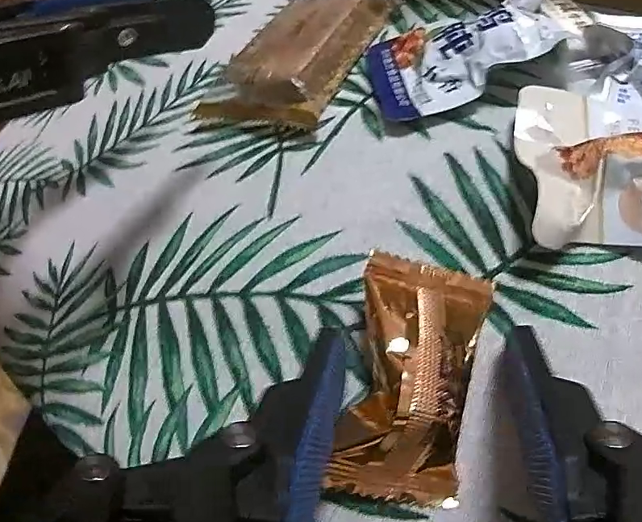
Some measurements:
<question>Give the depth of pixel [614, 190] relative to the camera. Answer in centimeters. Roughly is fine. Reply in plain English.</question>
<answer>The estimated depth of pixel [614, 190] from the camera is 13 cm.</answer>
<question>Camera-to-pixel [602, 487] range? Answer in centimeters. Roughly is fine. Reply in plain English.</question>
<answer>The camera depth at pixel [602, 487] is 6 cm.</answer>
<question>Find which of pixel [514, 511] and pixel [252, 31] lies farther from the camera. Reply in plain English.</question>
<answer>Ranking pixel [514, 511] and pixel [252, 31] by depth, the farther comes out as pixel [252, 31].</answer>
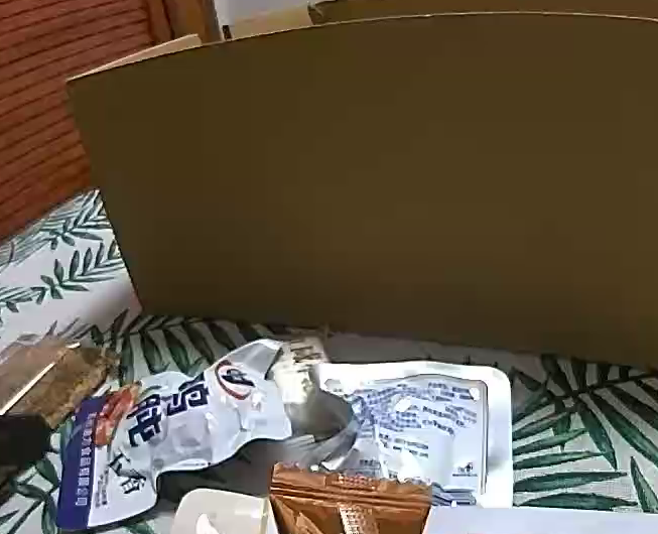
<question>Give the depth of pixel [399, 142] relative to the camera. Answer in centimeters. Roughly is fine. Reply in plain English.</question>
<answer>The estimated depth of pixel [399, 142] from the camera is 20 cm.</answer>
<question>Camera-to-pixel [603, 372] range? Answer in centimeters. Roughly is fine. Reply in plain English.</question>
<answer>The camera depth at pixel [603, 372] is 21 cm.</answer>
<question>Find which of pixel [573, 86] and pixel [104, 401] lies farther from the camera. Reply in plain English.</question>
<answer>Ranking pixel [573, 86] and pixel [104, 401] by depth, the farther comes out as pixel [104, 401].</answer>
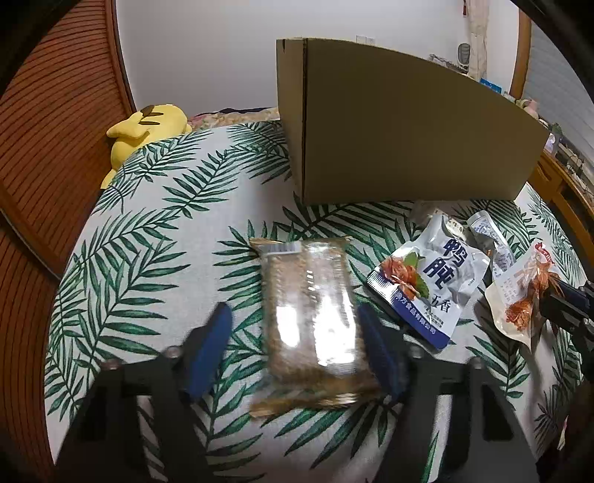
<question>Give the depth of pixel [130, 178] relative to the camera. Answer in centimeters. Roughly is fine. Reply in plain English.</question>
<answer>The estimated depth of pixel [130, 178] from the camera is 22 cm.</answer>
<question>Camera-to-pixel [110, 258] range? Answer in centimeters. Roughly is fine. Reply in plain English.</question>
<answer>The camera depth at pixel [110, 258] is 14 cm.</answer>
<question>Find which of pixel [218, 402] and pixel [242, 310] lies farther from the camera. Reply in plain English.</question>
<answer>Ranking pixel [218, 402] and pixel [242, 310] by depth, the farther comes out as pixel [242, 310].</answer>
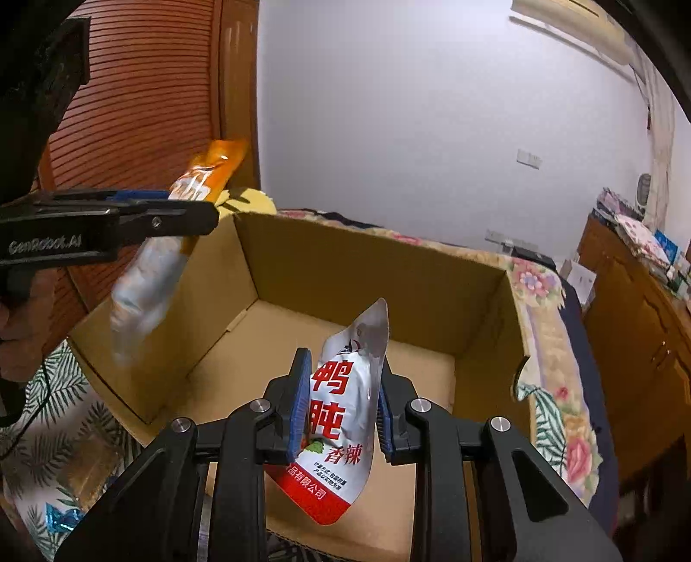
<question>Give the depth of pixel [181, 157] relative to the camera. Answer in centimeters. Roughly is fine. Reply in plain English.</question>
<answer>The estimated depth of pixel [181, 157] from the camera is 75 cm.</answer>
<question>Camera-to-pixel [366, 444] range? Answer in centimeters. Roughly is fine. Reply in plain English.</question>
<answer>The camera depth at pixel [366, 444] is 9 cm.</answer>
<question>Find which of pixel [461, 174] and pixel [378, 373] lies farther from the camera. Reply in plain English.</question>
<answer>Ranking pixel [461, 174] and pixel [378, 373] by depth, the farther comes out as pixel [461, 174].</answer>
